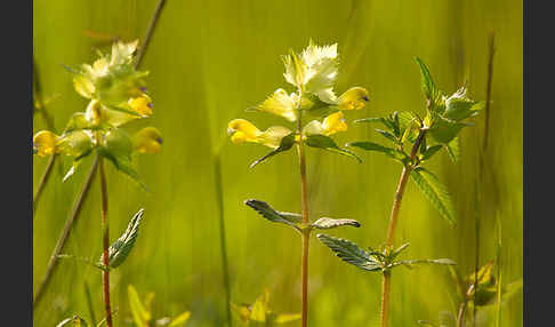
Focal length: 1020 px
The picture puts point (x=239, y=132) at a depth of 32.8 cm.
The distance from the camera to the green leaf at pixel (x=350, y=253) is 31.7 cm.
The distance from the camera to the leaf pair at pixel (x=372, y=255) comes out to 32.7 cm.
